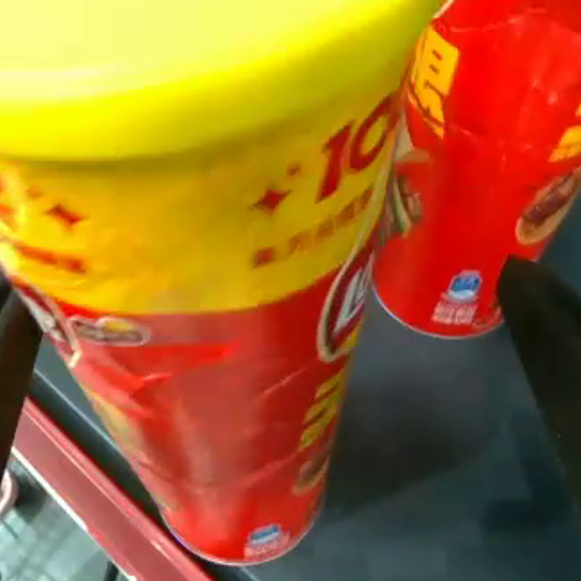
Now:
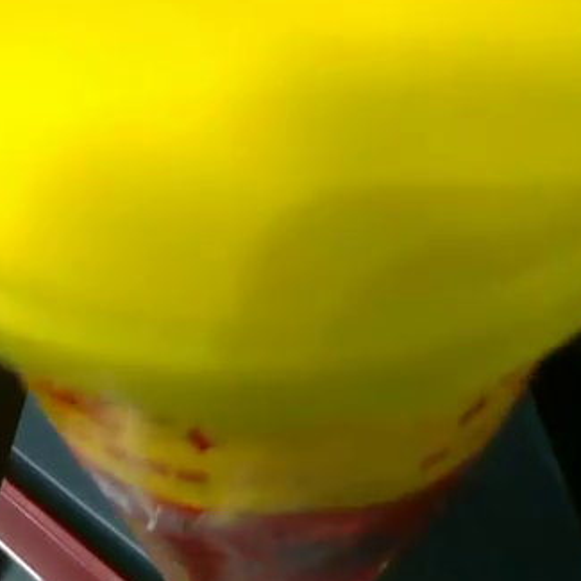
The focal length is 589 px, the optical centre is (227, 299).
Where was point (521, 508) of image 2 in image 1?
[497, 457]
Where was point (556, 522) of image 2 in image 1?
[530, 472]
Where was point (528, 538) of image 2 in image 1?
[499, 484]
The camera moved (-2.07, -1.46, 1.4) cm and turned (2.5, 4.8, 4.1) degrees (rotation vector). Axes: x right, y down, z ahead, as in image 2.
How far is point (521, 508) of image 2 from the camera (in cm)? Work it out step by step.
In image 1: (497, 457)
Lens distortion: small
Corrected for the turn = (497, 457) rotated by (-2.5, -4.8, -4.1) degrees = (453, 461)
Disparity in x = 453 − 521 = -68 px
Pixels from centre = 453 − 227 = 226 px
Depth = (focal length × move right − pixels from centre × move ahead) ÷ disparity = (589 × (-2.07) − 226 × 1.4) ÷ (-68) = (-1219.23 − 316.4) ÷ (-68) = -1535.63 ÷ (-68) = 22.6 cm
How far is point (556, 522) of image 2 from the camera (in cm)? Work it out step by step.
In image 1: (530, 472)
Lens distortion: small
Corrected for the turn = (530, 472) rotated by (-2.5, -4.8, -4.1) degrees = (485, 473)
Disparity in x = 485 − 556 = -71 px
Pixels from centre = 485 − 227 = 258 px
Depth = (focal length × move right − pixels from centre × move ahead) ÷ disparity = (589 × (-2.07) − 258 × 1.4) ÷ (-71) = (-1219.23 − 361.2) ÷ (-71) = -1580.43 ÷ (-71) = 22.3 cm
